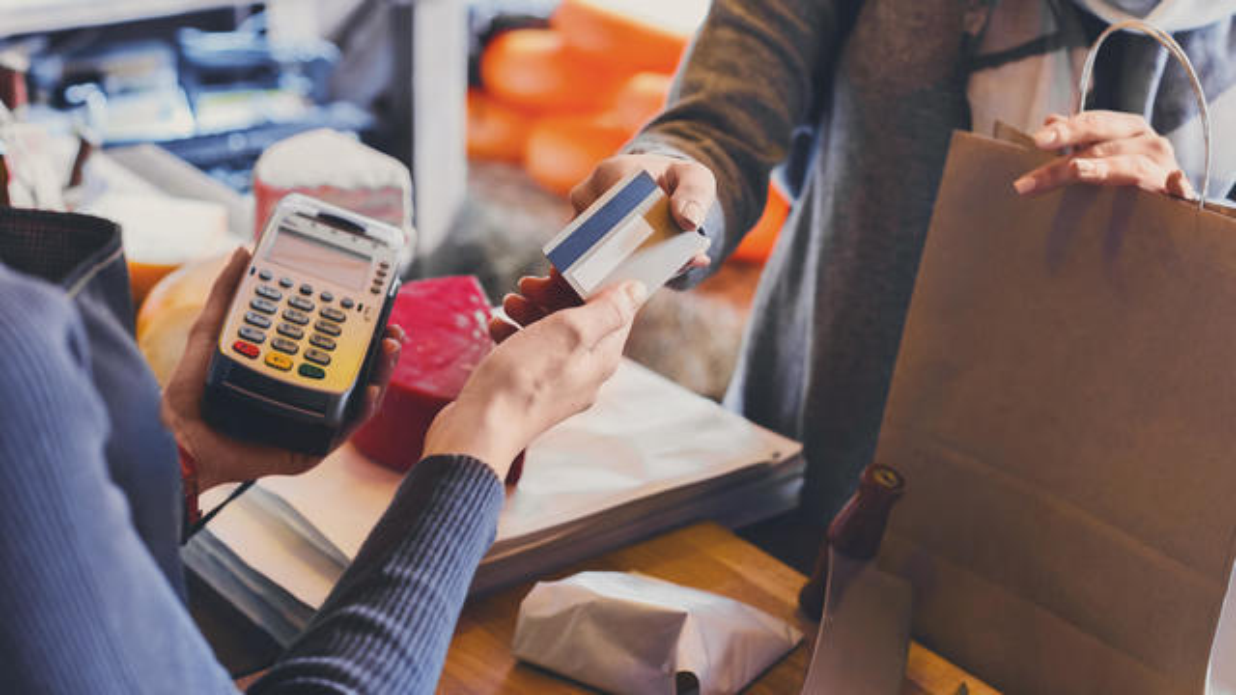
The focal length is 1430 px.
Length of the straight line joining the white paper @ (x=551, y=483) and the spot at pixel (x=1009, y=103)?
a: 2.176 m b: 0.483 m c: 1.025 m
Answer: b
Depth reading at the white paper @ (x=551, y=483)?
a: 1.776 m b: 0.625 m c: 0.371 m d: 1.054 m
Answer: d
Measure how far the spot at pixel (x=1086, y=518) and the spot at pixel (x=908, y=141) are from each other.
a: 0.284 m b: 0.118 m c: 0.441 m d: 0.183 m
Answer: c
How far does the camera sit from the spot at pixel (x=1086, y=518)?
a: 1.641 m b: 0.897 m c: 3.003 m
Answer: b
At what distance from the camera does the spot at pixel (x=1009, y=103) appear?
a: 1.155 m b: 0.709 m
Answer: a
Work out how far the spot at pixel (x=908, y=141) is from the camera's viewpoint.
a: 2.470 m b: 1.230 m
Answer: b
Guess how far the spot at pixel (x=1165, y=464) is from the lens.
a: 1.641 m b: 0.848 m c: 0.438 m d: 3.178 m
Answer: b
